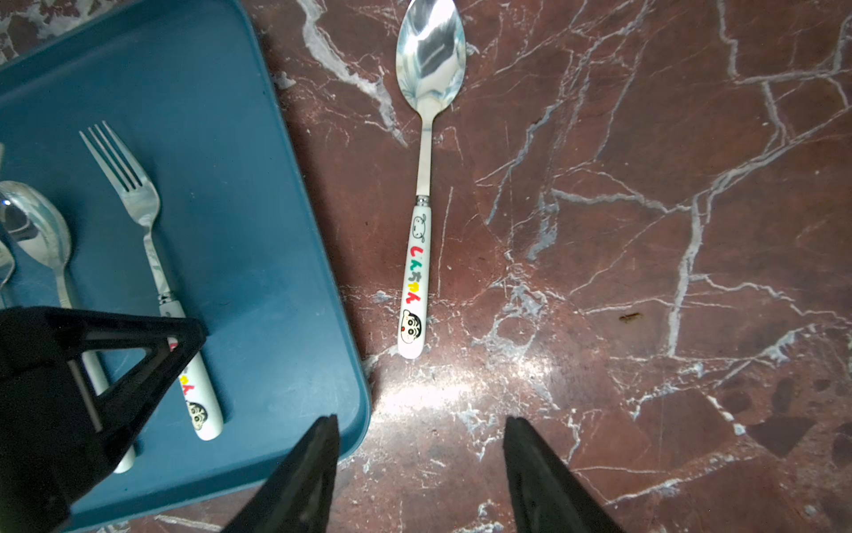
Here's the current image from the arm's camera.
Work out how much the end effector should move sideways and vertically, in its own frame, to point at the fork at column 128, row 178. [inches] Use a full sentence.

It's 7.1 inches left and 1.9 inches up in the gripper's frame.

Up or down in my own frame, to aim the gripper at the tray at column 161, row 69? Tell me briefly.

You'd move up.

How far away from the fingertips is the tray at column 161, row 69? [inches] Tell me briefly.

Approximately 9.3 inches.

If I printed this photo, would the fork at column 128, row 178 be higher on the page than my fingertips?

Yes.

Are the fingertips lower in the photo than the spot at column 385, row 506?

No.

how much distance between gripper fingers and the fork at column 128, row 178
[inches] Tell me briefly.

I'd put it at 8.7 inches.

